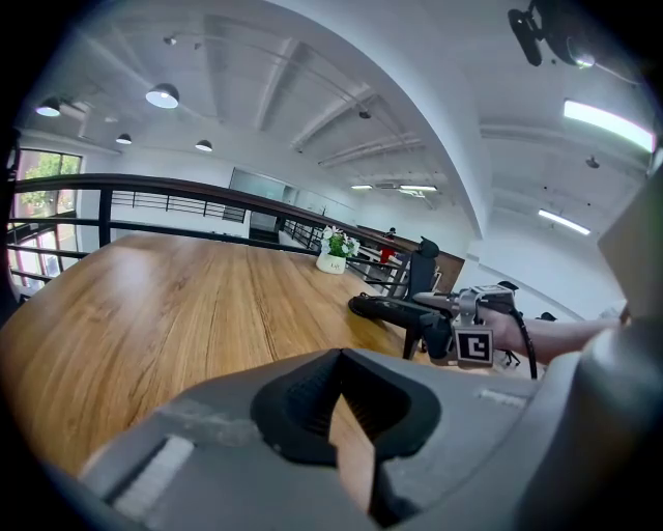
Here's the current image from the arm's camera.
The distance between the camera and the phone at (388, 310) comes out to 0.34 metres.
The surface at (220, 312) lies at roughly 0.24 metres from the camera.
The surface at (384, 182) is at a depth of 4.70 metres.
Between the phone at (388, 310) and the surface at (213, 173), the distance is 6.04 metres.
The surface at (343, 212) appears at a camera distance of 6.17 metres.
In camera coordinates, the surface at (263, 162) has a depth of 4.36 metres.
